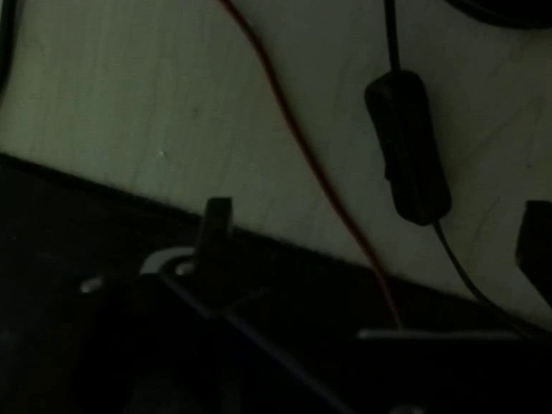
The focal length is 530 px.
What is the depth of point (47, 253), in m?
0.216
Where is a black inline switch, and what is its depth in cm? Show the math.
Pixel: (394, 92)
Edges: (389, 72), (429, 224)
Size in pixels = sqrt((429 - 389)**2 + (224 - 72)**2) = 157 px
Real size ~ 6.0 cm
Distance = focal length * real size / size in pixels = 530 * 6.0 / 157 = 20.3 cm
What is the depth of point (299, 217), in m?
0.216
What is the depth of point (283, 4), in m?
0.190
